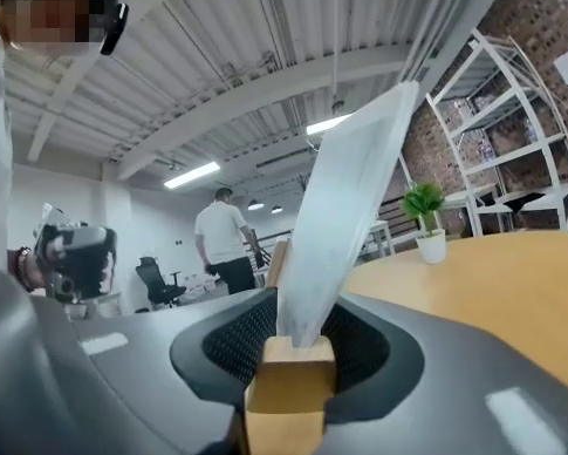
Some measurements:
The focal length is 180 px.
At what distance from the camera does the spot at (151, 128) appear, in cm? About 223.7 centimeters.
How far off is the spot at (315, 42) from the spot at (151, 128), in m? About 2.718 meters.
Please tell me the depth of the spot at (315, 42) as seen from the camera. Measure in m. About 1.438 meters.
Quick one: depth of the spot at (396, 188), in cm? About 416.8 centimeters.
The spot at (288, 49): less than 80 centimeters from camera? No.
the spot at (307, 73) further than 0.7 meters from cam Yes.
